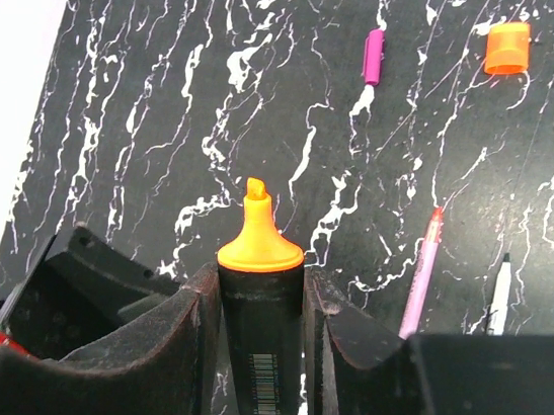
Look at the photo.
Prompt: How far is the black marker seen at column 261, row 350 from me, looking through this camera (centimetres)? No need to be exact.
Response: 15 cm

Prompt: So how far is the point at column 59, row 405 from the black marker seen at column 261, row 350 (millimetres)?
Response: 106 mm

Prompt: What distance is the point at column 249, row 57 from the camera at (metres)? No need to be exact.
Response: 0.41 m

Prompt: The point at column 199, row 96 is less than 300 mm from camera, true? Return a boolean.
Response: false

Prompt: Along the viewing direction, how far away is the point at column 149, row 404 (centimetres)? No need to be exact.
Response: 7 cm

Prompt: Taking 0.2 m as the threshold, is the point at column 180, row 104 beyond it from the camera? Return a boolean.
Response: true

